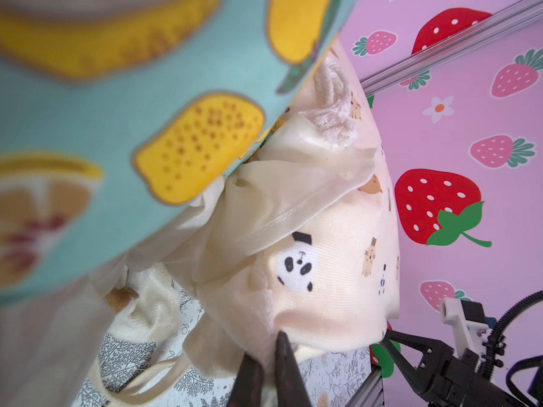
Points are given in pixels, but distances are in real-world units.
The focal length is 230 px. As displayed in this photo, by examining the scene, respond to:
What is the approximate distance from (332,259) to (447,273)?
53.5 cm

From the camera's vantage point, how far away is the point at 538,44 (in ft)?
1.509

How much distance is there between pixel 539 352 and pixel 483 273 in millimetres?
144

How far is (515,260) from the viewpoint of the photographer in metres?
0.440

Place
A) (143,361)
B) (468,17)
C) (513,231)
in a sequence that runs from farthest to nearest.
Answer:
(468,17), (513,231), (143,361)

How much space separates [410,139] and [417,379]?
1.649ft

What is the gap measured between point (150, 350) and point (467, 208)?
624 mm

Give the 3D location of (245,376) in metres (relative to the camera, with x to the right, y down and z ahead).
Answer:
(-0.008, 0.049, 0.067)

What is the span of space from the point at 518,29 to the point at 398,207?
40.6 centimetres

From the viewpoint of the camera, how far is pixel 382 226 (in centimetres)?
17.5

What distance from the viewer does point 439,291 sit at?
0.513 metres

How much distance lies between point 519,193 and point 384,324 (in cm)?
49.2

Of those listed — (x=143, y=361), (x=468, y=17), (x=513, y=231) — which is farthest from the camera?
(x=468, y=17)

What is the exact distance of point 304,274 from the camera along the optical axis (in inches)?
4.66

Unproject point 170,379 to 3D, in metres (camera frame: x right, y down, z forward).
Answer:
(-0.087, 0.143, 0.193)

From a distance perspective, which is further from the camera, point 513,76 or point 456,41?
point 456,41

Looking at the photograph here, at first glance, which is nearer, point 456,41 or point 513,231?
point 513,231

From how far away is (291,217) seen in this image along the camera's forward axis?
11.7 centimetres

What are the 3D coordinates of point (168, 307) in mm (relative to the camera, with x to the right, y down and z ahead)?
(-94, 89, 205)

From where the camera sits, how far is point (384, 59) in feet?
1.949

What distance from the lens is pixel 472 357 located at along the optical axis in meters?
0.271

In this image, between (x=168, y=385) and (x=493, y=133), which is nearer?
(x=168, y=385)

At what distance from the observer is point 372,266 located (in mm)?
163
